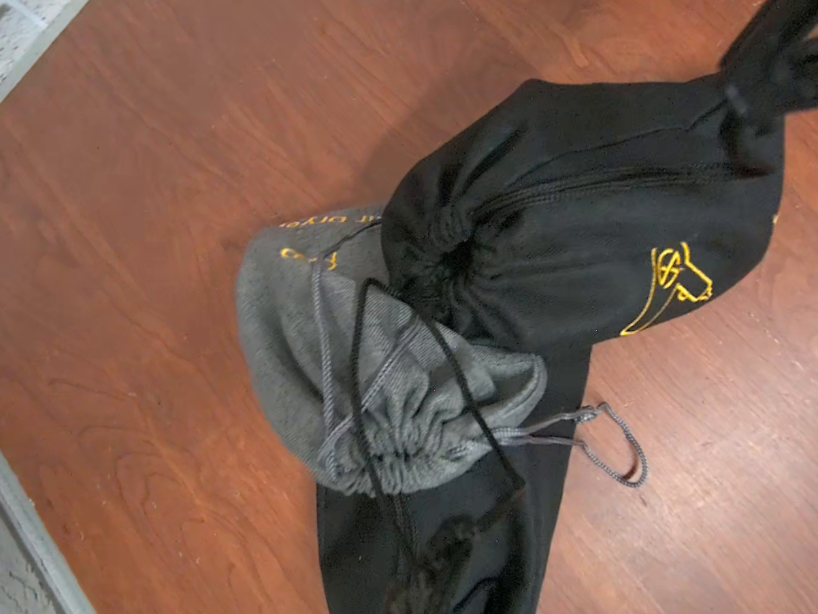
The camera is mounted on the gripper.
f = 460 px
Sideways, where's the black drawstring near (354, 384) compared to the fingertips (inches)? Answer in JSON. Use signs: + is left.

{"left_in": 1.1}

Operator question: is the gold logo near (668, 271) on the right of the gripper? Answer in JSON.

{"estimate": true}

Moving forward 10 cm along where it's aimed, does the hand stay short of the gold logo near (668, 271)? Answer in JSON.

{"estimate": true}

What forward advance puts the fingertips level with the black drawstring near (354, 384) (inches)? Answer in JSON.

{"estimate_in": 4.3}

